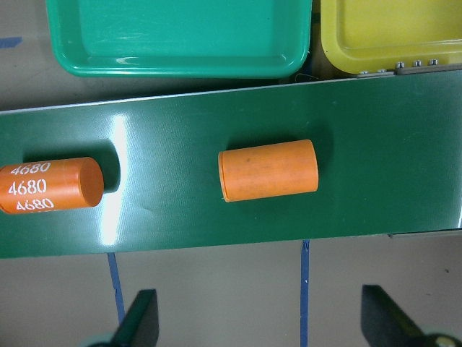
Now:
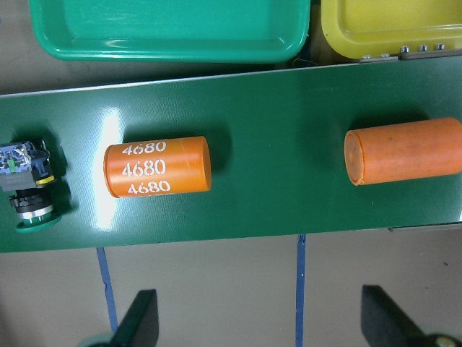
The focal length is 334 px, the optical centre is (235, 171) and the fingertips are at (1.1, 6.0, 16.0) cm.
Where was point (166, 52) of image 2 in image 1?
[174, 68]
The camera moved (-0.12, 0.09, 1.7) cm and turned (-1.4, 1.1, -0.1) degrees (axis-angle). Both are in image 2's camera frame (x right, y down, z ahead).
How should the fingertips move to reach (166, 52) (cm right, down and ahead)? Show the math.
In image 1: (174, 68)
Lens distortion: small
With the camera's turn undone = (174, 68) rotated by (1.4, -1.1, 0.1) degrees = (167, 58)
Parallax in y = 58 − 52 = 6 px, too small to triangulate
Depth by eye ≈ 31.0 cm
Right of the camera = (x − centre x) × depth ÷ focal length = (166 − 235) × 31.0 ÷ 334 = -6.4 cm
Down from the camera = (y − centre y) × depth ÷ focal length = (52 − 171) × 31.0 ÷ 334 = -11.0 cm
From the fingertips = (right, down, depth) − fingertips = (-6.4, -11.0, 31.0) − (1.1, 6.0, 16.0) = (-7.5, -17.0, 15.0) cm
Between the fingers? no
